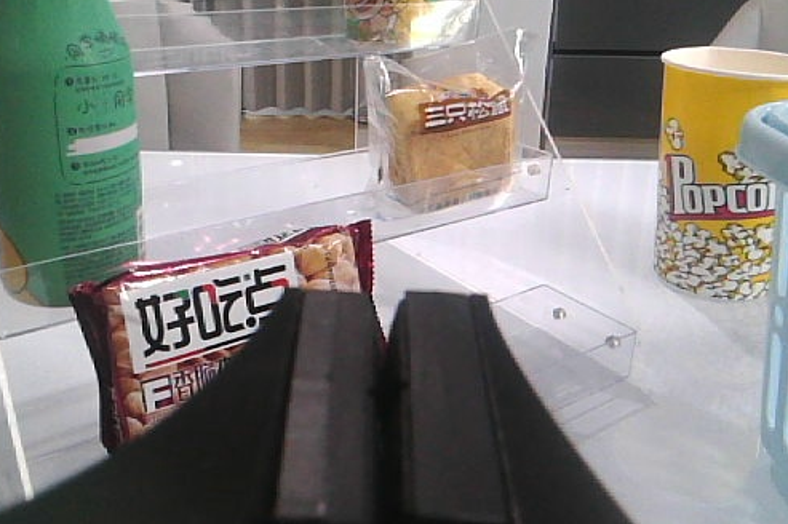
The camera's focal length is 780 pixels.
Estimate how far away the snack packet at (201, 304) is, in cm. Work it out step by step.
Real size ≈ 12.6 cm
Endpoints: (94, 368), (338, 225)
Apparent size = sqrt((338 - 94)^2 + (368 - 225)^2) = 283 px
Depth = focal length * real size / apparent size = 780 * 12.6 / 283 = 34.7 cm
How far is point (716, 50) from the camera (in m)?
0.634
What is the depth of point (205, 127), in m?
1.664
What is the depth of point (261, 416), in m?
0.080
